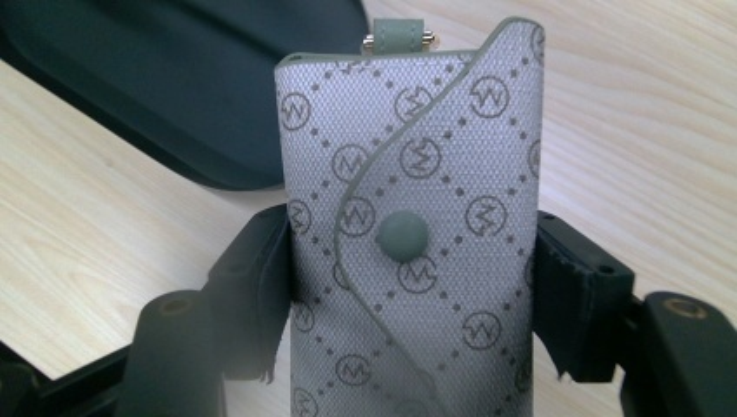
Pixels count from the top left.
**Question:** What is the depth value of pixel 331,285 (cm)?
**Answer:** 8.2cm

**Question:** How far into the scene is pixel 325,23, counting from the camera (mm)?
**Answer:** 232mm

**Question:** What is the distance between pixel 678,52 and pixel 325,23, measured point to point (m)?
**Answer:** 0.204m

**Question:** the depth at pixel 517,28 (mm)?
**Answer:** 71mm

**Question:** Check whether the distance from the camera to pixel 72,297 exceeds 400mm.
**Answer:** no

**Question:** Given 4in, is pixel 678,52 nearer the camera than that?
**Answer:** no

